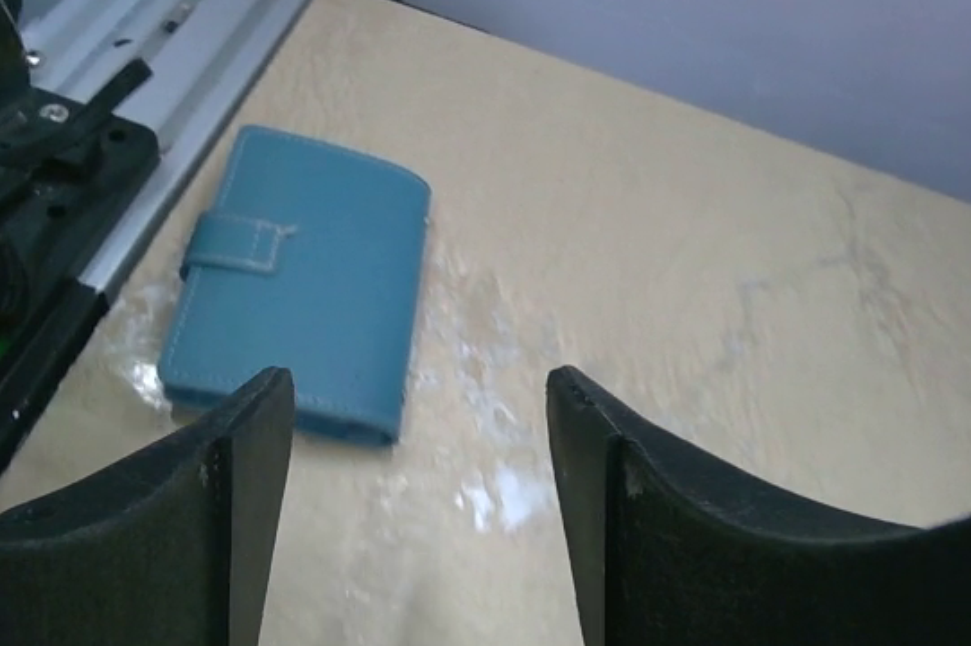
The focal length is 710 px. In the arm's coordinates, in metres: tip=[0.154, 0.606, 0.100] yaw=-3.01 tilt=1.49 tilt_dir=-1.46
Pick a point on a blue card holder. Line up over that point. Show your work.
Blue card holder: at (307, 250)
Going straight down, the gripper lands at: (366, 505)
Gap right in the picture: about -0.026 m
Gap up in the picture: about 0.076 m
Picture right, in the arm's axes = (cos(yaw), sin(yaw)) = (cos(-3.01), sin(-3.01)) = (-0.991, -0.131)
Picture up, in the arm's axes = (-sin(yaw), cos(yaw)) = (0.131, -0.991)
Move = gap right * picture right + gap up * picture up = -0.026 * (-0.991, -0.131) + 0.076 * (0.131, -0.991) = (0.036, -0.072) m
Goal = tip + move = (0.154, 0.606) + (0.036, -0.072) = (0.190, 0.534) m
Distance to move = sqrt(0.036^2 + (-0.072)^2) = 0.080 m
Lined up before moving (within 0.02 m)? 0.080 >= 0.02, so no
